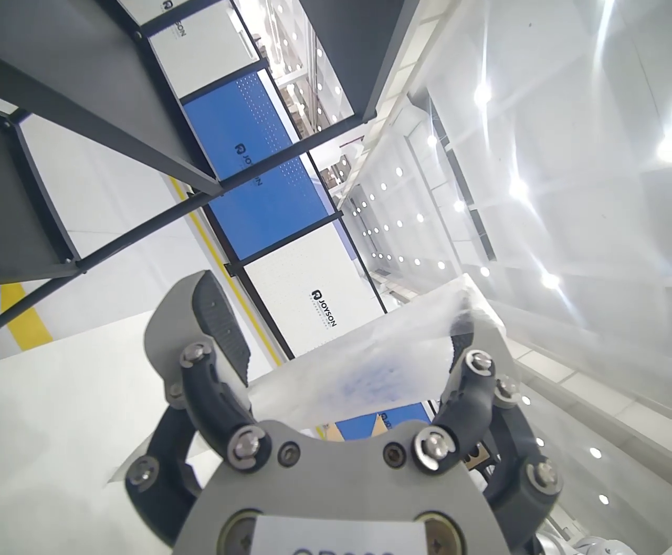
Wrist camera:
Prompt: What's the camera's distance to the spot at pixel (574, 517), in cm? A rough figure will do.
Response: That's 697 cm.

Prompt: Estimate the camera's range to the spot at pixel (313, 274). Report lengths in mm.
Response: Roughly 2386 mm from the viewpoint.

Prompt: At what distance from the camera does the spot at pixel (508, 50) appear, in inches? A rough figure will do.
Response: 211 in.

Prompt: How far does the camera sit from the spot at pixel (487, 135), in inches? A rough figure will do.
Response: Its depth is about 288 in.

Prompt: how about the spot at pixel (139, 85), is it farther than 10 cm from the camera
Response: yes

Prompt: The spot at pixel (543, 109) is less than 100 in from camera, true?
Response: no

